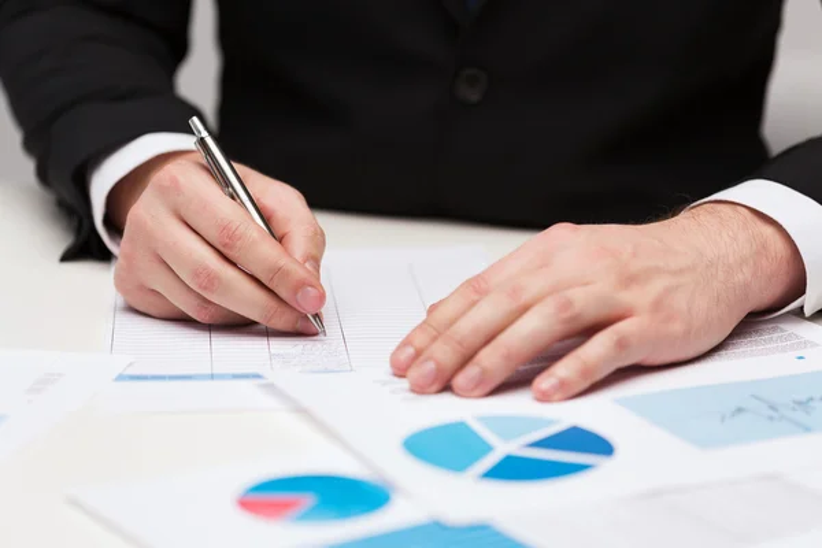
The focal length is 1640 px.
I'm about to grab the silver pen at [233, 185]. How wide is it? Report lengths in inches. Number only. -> 0.4
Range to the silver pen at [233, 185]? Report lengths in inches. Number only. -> 30.4
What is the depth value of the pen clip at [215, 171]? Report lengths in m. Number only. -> 0.778
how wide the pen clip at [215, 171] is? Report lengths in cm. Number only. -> 0.3
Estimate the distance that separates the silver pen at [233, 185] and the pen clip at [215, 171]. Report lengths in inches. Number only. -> 0.5
